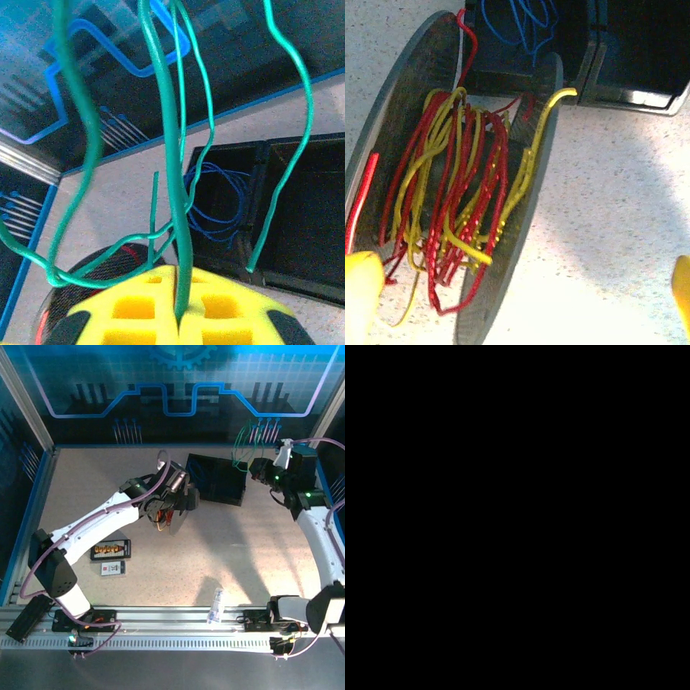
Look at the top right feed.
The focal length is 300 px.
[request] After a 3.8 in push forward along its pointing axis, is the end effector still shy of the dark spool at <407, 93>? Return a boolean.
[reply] false
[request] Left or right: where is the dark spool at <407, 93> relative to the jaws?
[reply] left
